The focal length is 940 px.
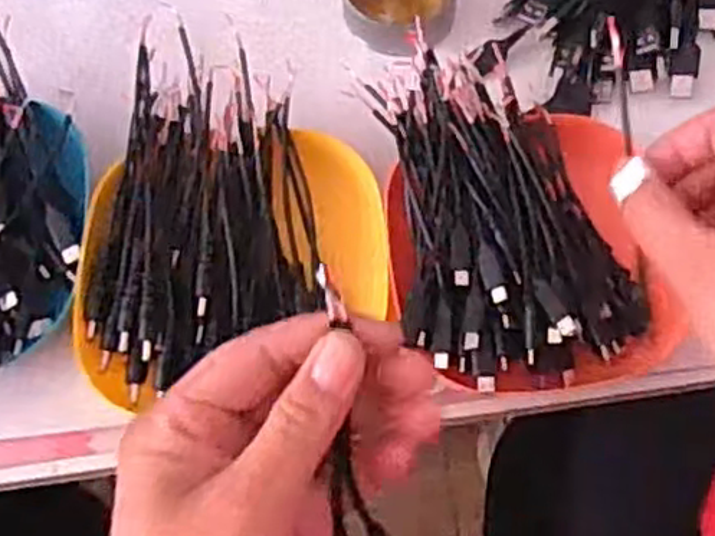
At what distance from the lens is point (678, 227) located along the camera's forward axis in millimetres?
326

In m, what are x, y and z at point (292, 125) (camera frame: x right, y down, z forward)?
(-0.031, -0.071, 0.462)

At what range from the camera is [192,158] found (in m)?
0.46

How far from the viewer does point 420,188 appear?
0.44m

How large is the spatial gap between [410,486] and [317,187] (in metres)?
0.50

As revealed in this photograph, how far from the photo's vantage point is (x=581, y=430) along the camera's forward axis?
0.49 metres

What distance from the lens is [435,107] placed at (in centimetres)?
44.8

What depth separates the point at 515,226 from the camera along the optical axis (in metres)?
0.43

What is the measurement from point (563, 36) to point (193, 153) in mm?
209

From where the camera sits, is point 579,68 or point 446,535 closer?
point 579,68

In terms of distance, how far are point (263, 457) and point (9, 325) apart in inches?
8.10

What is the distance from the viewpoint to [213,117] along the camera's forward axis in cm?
46.3

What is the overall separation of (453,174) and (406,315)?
0.236 ft

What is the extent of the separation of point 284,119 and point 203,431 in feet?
0.67

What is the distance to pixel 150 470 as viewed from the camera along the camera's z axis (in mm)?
294

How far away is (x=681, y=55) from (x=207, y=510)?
353 millimetres

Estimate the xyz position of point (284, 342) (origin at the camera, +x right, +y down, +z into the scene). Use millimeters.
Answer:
(-22, 23, 306)

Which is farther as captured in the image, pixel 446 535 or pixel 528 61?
pixel 446 535

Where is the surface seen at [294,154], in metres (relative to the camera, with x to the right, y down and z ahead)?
(-0.030, -0.057, 0.462)

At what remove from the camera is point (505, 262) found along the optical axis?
42.2 centimetres
